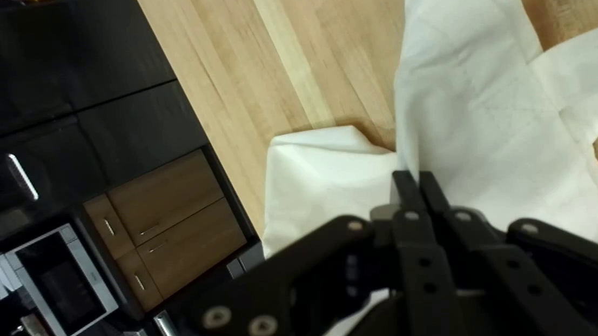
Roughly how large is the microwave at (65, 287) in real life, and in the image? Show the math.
Physical span: about 55.0 cm
Endpoints: (35, 238), (89, 326)
Apparent span = sqrt((89 - 35)^2 + (326 - 238)^2) = 103 px
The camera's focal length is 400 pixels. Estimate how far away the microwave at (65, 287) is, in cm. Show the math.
Distance from the camera = focal length * physical span / apparent span = 400 * 55.0 / 103 = 213.6 cm
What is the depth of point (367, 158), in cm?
27.6
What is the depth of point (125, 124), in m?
2.04
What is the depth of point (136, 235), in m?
2.20
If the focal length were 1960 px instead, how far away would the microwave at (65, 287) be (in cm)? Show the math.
Distance from the camera = focal length * physical span / apparent span = 1960 * 55.0 / 103 = 1046.6 cm
